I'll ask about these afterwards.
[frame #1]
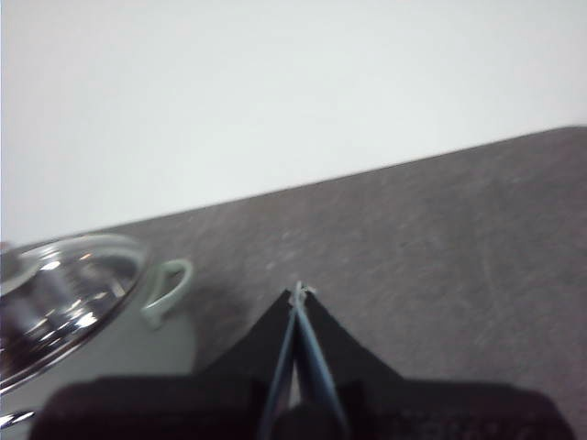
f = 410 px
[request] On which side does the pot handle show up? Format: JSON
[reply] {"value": "left"}
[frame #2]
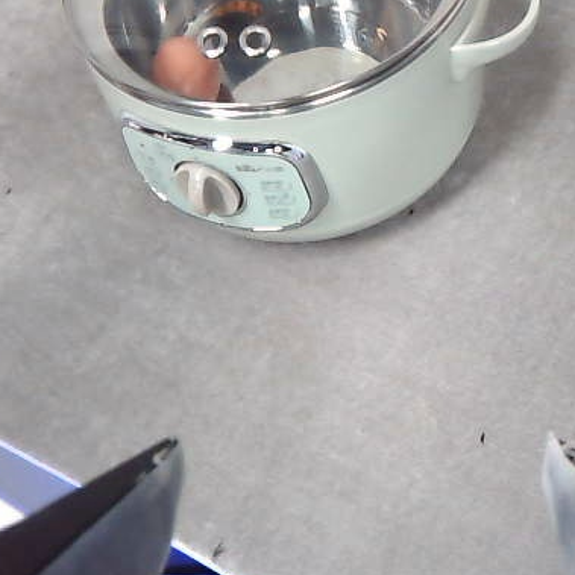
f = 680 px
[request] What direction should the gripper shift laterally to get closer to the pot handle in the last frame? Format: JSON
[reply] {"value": "right"}
